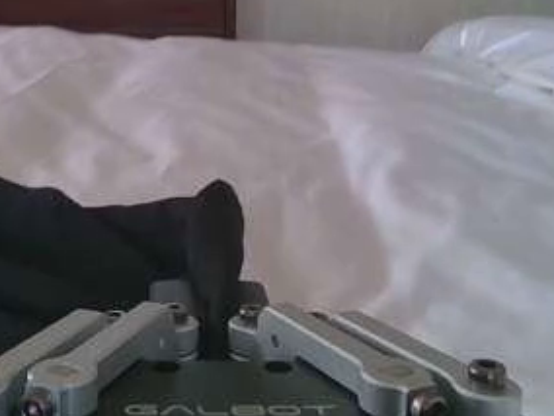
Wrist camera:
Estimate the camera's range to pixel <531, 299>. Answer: ~50.6 cm
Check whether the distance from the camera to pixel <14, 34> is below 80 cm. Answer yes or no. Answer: no
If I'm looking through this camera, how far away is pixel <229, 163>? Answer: ~70.6 cm
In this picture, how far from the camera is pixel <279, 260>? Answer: ~54.1 cm
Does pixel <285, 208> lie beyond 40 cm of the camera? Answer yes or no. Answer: yes
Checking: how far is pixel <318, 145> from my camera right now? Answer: ~79.9 cm
